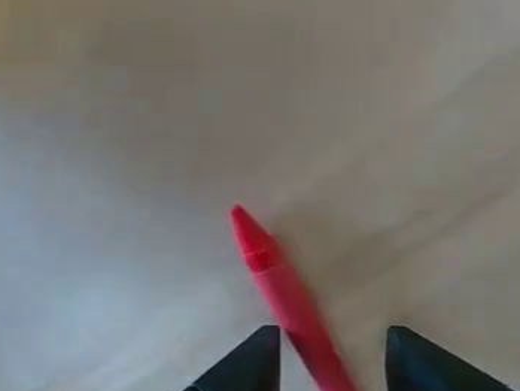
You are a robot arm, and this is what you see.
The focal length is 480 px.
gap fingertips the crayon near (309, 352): 1.1 centimeters.
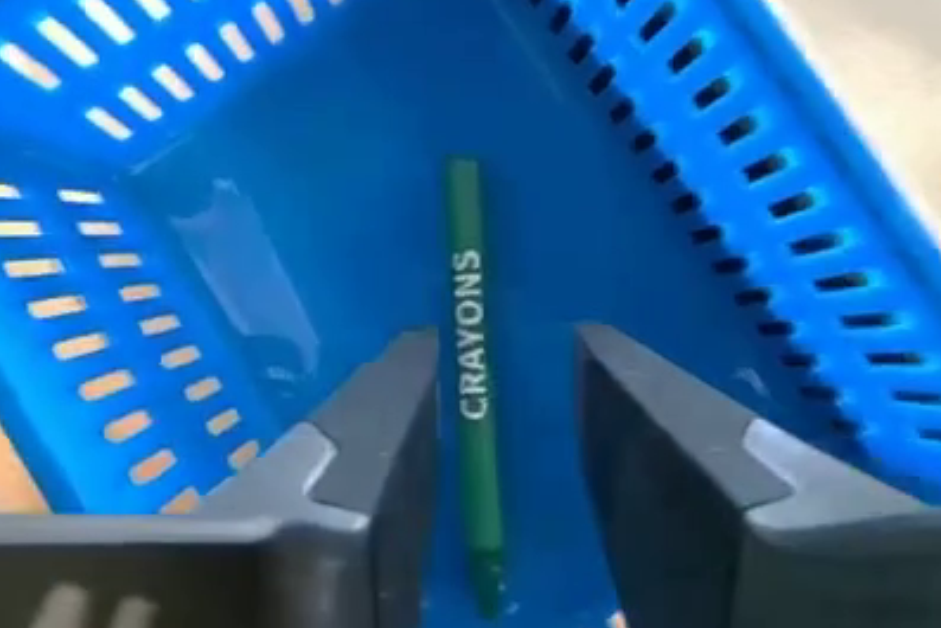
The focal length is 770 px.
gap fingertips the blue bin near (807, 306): 5.3 centimeters.
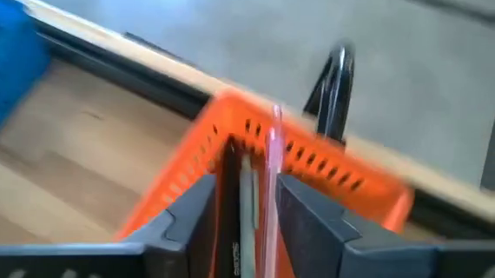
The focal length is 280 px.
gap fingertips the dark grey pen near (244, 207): 7.5 centimeters.
